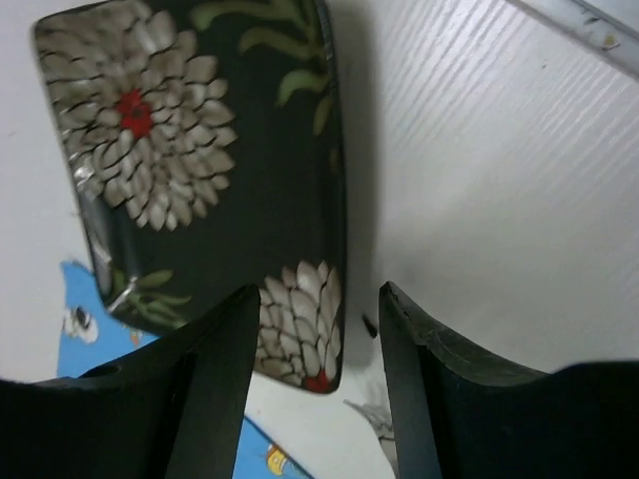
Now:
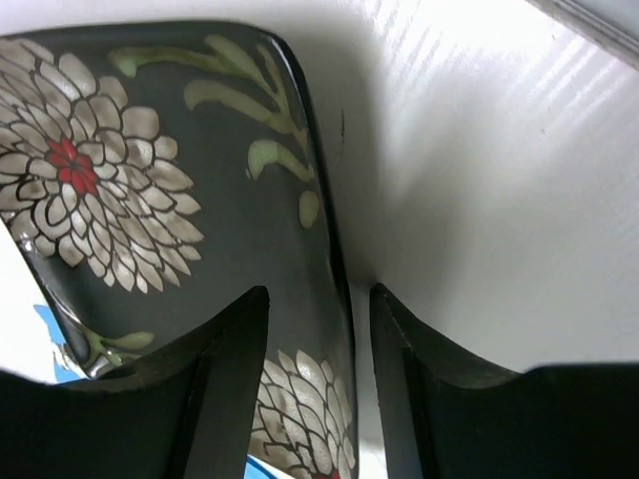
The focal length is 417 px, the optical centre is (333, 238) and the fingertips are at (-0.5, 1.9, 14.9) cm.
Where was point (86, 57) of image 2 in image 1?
[176, 13]
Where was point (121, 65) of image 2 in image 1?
[199, 19]
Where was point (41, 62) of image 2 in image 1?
[137, 21]
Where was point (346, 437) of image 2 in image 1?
[334, 326]
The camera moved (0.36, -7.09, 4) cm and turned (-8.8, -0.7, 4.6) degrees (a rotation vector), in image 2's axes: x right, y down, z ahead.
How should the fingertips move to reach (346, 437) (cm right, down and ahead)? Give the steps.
Match in image 1: (334, 326)
Lens distortion: small
Corrected for the turn = (334, 326) rotated by (8.8, 0.7, -4.6) degrees = (343, 260)
Shift in y = 260 - 437 = -177 px
Pixels from centre = 260 - 238 = 22 px
Depth = (focal length * move down - pixels from centre * move ahead) / shift = (417 * (-7.09) - 22 * 4) / (-177) = (-2956.53 - 88) / (-177) = -3044.53 / (-177) = 17.2 cm
Right of the camera = (x - centre x) * depth / focal length = (346 - 333) * 17.2 / 417 = 0.5 cm
Down from the camera = (y - centre y) * depth / focal length = (437 - 238) * 17.2 / 417 = 8.2 cm
From the fingertips = (right, down, depth) - fingertips = (0.5, 8.2, 17.2) - (-0.5, 1.9, 14.9) = (1.0, 6.3, 2.3) cm
Between the fingers? no
